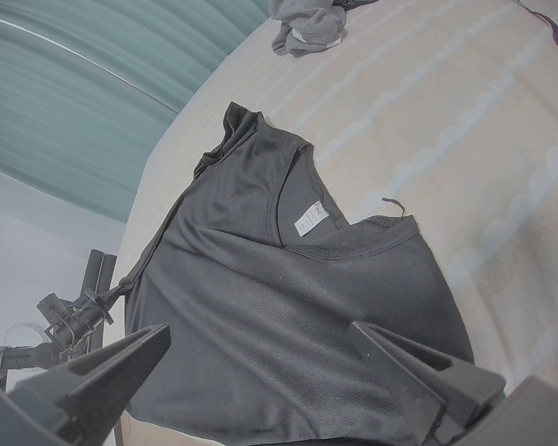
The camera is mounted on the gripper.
Q: is point column 197, row 80 more distant from the lens than point column 94, row 278
A: No
Q: Compared to point column 102, row 102, how much farther from the lens is point column 124, row 157?
A: Approximately 45.1 cm
Q: point column 284, row 254 or point column 163, row 305 nearer to camera
A: Point column 284, row 254
Q: Camera distance of point column 377, row 78?
A: Approximately 18.7 cm
Q: How long would a straight line from point column 94, row 278 to point column 163, row 305 be?
A: Approximately 219.8 cm
